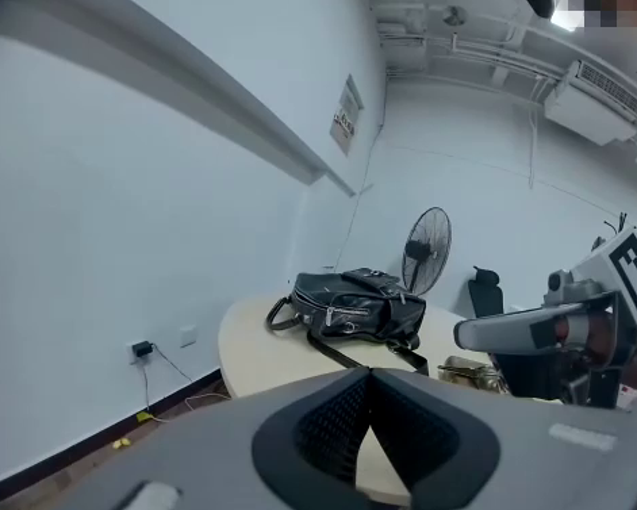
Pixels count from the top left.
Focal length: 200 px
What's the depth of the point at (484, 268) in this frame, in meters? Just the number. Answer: 1.495
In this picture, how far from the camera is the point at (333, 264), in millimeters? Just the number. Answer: 2041
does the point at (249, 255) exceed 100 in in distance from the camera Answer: No.
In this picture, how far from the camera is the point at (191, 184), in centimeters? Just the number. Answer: 80.2
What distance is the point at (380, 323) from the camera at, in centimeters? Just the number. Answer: 42.4
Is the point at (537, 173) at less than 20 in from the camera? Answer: No.
